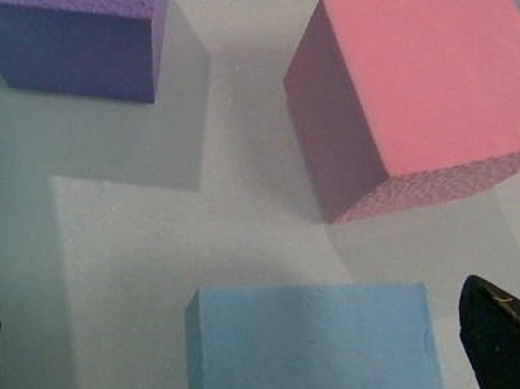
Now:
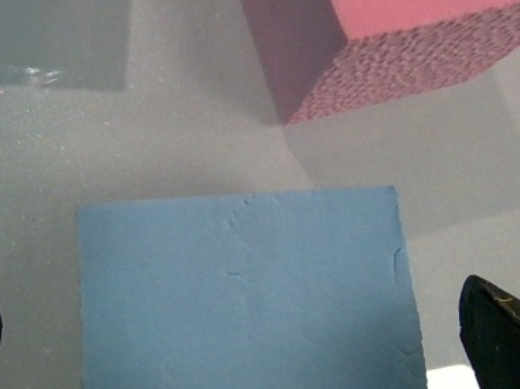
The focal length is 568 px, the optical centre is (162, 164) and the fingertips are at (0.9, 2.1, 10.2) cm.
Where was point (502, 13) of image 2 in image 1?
[498, 159]
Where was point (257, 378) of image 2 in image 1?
out of view
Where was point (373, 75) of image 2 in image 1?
[402, 195]
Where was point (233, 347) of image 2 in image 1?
out of view
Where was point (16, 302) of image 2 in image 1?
[118, 359]
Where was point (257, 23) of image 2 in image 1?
[308, 143]
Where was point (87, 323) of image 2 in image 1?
[207, 374]
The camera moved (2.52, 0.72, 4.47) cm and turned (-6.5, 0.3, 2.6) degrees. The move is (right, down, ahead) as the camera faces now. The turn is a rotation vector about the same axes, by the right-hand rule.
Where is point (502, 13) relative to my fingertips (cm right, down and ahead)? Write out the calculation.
Match in image 1: (498, 159)
Lens distortion: small
Corrected for the turn = (498, 159) rotated by (6.5, -0.3, -2.6) degrees = (495, 79)
Parallax in y = 79 - 13 = 66 px
Pixels from centre = 79 - 164 = -85 px
Depth = (focal length · move down - pixels from centre · move ahead) / parallax = (568 · 0.72 - (-85) · 4.47) / 66 = (408.96 - (-379.95)) / 66 = 788.91 / 66 = 12.0 cm
Right of the camera = (x - centre x) · depth / focal length = (502 - 162) · 12.0 / 568 = 7.2 cm
Down from the camera = (y - centre y) · depth / focal length = (13 - 164) · 12.0 / 568 = -3.2 cm
Offset = (right, down, depth) - fingertips = (7.2, -3.2, 12.0) - (0.9, 2.1, 10.2) = (6.3, -5.3, 1.8) cm
If I closed now, would that point be between the fingertips? no
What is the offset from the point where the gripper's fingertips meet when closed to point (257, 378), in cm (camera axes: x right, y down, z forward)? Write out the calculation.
Match in image 1: out of view, so can't triangulate
Estimated depth ≈ 9.5 cm
Right of the camera = (x - centre x) · depth / focal length = (257 - 162) · 9.5 / 568 = 1.6 cm
Down from the camera = (y - centre y) · depth / focal length = (378 - 164) · 9.5 / 568 = 3.6 cm
Offset = (right, down, depth) - fingertips = (1.6, 3.6, 9.5) - (0.9, 2.1, 10.2) = (0.7, 1.5, -0.7) cm
If I closed now, would that point be between the fingertips? yes
